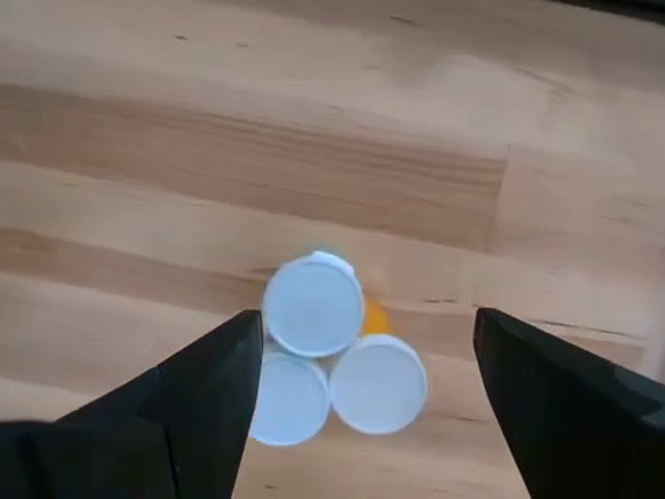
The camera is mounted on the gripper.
Question: Give me the range from the camera to the spot at pixel (x=578, y=42).
(A) 173 mm
(B) 303 mm
Answer: (A) 173 mm

Question: Kindly provide the distance between the spot at pixel (x=539, y=441) and the spot at pixel (x=546, y=374).
(A) 27 mm
(B) 13 mm
(C) 58 mm
(D) 121 mm
Answer: (B) 13 mm

Question: For the spot at pixel (x=539, y=441) and the spot at pixel (x=356, y=204), which is farther from the camera?
(A) the spot at pixel (x=539, y=441)
(B) the spot at pixel (x=356, y=204)
Answer: (B) the spot at pixel (x=356, y=204)

